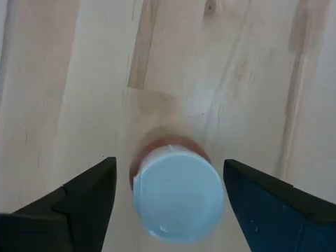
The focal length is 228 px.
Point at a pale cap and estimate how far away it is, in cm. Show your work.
Pixel: (178, 198)
Opposite edges: (132, 194), (223, 194)
Size in the image = 223 − 132 = 91 px
Real size ≈ 2.7 cm
Distance from the camera = focal length × real size ÷ size in the image = 228 × 2.7 ÷ 91 = 6.8 cm
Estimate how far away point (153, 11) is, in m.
0.160
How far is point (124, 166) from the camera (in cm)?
16.4
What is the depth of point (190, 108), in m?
0.162
